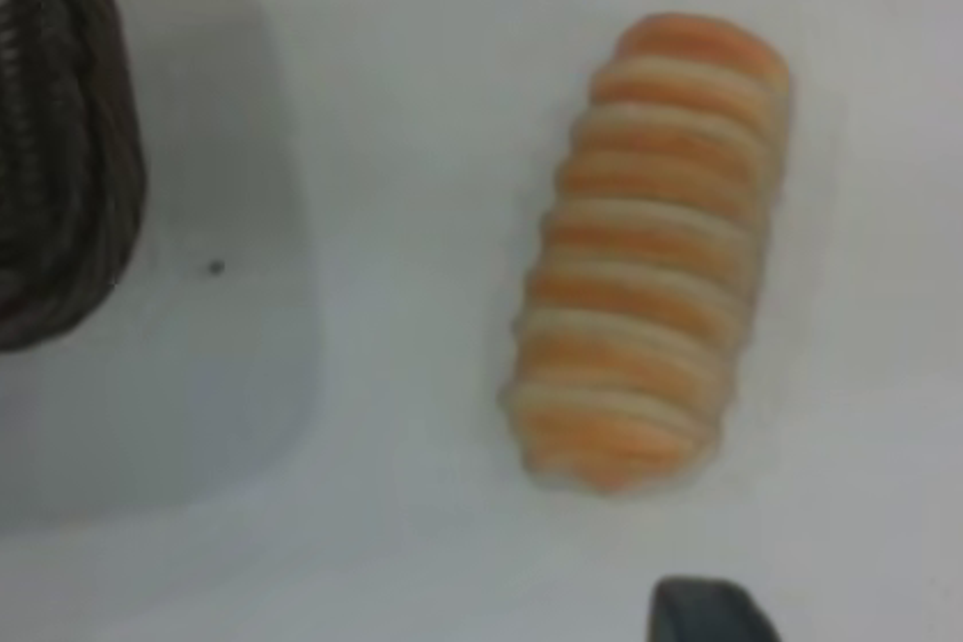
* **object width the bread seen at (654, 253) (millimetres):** 62
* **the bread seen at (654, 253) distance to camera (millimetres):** 384
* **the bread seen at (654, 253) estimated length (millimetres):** 143
